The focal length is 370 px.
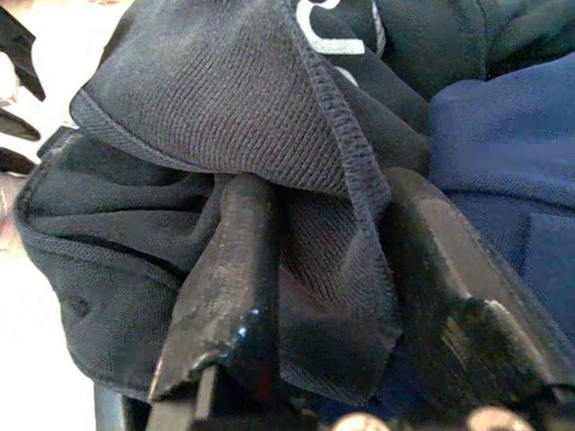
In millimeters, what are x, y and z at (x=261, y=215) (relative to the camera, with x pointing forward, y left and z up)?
(74, 6, -1)

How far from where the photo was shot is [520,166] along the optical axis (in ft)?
0.31

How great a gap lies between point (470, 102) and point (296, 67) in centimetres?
6.6

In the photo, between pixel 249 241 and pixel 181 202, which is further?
pixel 181 202

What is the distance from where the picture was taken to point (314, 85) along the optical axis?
7.4 cm

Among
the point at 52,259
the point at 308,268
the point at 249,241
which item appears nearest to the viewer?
the point at 249,241

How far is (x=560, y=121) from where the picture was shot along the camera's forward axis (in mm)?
104

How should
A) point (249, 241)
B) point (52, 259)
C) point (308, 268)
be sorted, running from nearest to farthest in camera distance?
point (249, 241), point (308, 268), point (52, 259)

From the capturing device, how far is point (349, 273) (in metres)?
0.08

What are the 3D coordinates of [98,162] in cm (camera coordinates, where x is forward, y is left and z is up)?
(12.5, 6.6, 1.6)

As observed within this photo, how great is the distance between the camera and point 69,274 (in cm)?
11.6

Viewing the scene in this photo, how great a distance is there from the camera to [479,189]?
94 millimetres

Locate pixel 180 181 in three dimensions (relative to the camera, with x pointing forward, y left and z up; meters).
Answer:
(0.117, 0.035, 0.009)

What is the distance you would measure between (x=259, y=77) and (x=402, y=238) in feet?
0.16

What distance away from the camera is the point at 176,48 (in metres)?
0.10

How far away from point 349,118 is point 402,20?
0.09m

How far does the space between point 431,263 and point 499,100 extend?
7.7 centimetres

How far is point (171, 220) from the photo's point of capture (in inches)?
4.48

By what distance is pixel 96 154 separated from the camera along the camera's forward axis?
0.12 m

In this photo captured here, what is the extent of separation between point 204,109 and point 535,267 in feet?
0.29

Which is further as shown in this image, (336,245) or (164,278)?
(164,278)

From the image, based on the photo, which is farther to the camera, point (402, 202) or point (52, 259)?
point (52, 259)
